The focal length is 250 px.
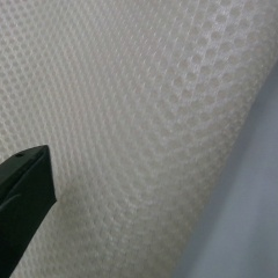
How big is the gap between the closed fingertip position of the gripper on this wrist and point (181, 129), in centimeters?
1.4

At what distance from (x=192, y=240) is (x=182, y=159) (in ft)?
0.226

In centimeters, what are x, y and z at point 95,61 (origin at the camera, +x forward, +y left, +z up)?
(16.6, 2.8, 5.1)

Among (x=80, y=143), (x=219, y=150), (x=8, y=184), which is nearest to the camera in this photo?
(x=8, y=184)

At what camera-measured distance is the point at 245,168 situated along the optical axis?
17.4cm

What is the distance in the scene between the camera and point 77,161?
0.143 metres

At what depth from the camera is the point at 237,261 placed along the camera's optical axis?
148mm

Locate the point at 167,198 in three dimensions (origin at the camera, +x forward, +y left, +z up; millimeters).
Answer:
(111, -13, -26)

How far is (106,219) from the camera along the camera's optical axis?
12.0 cm

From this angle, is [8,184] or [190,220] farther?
[190,220]

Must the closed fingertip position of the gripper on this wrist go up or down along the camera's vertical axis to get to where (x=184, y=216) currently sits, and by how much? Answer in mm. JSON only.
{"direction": "down", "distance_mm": 27}

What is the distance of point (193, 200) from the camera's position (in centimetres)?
11.4

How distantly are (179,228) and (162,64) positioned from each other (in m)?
0.083

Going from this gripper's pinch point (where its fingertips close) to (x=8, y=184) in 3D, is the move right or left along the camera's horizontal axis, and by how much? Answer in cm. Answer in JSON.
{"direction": "left", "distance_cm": 5.0}

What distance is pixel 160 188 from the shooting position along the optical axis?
113 mm

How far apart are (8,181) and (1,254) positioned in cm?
2.0

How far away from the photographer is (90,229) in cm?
12.1

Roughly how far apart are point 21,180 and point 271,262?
150mm

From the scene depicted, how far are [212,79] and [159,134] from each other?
35 mm

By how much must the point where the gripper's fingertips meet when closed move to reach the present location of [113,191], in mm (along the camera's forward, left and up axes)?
(11, 25, -18)

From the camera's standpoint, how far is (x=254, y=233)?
15.6 centimetres

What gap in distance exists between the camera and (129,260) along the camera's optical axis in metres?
0.111

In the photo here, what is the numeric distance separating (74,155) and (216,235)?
0.325 feet

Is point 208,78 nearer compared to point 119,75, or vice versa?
point 208,78

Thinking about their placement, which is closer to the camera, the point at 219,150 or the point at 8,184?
the point at 8,184

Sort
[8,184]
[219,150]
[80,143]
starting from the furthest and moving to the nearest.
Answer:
[80,143] → [219,150] → [8,184]

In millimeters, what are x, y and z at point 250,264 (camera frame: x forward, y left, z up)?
(148, -67, -75)
